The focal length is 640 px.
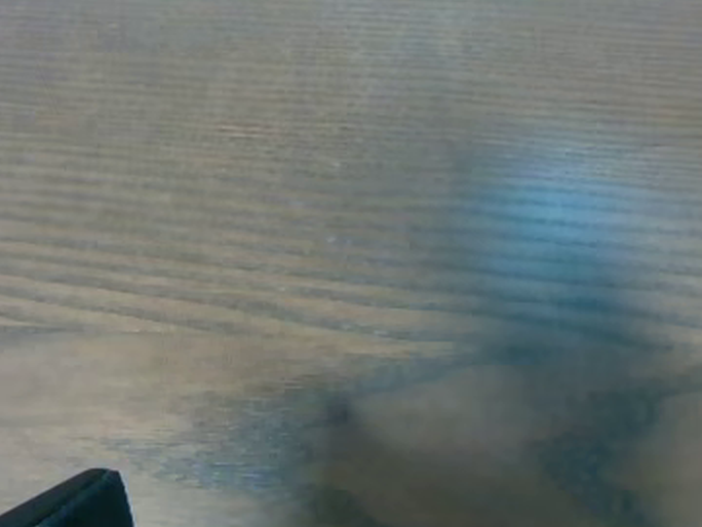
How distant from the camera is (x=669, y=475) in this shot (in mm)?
172

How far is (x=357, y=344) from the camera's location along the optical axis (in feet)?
0.654

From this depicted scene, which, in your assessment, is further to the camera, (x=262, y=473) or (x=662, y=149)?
(x=662, y=149)

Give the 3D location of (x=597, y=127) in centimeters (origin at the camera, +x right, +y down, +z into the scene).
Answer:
(9.1, -5.0, 22.7)

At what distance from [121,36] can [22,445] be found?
0.163 m

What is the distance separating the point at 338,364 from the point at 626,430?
3.50 inches

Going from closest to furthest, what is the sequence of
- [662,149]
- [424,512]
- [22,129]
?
1. [424,512]
2. [662,149]
3. [22,129]

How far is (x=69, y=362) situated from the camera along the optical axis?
20.7 cm

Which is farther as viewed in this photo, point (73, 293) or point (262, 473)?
point (73, 293)

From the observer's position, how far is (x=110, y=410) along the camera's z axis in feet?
0.650

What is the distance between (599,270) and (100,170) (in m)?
0.179

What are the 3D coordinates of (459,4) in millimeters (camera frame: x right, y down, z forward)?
(45, -107, 261)

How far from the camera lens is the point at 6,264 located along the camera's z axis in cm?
22.4

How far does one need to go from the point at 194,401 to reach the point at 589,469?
0.392 feet

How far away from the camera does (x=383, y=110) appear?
0.786 feet

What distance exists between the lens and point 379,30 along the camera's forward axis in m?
0.258

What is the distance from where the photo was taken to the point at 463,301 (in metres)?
0.202

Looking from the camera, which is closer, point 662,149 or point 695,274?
point 695,274

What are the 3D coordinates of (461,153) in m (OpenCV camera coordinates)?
(0.040, -0.040, 0.228)

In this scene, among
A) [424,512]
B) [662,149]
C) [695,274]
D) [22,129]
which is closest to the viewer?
[424,512]

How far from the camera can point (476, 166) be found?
22.4 cm

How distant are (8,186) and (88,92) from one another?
4.7 cm

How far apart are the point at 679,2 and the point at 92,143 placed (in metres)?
0.239
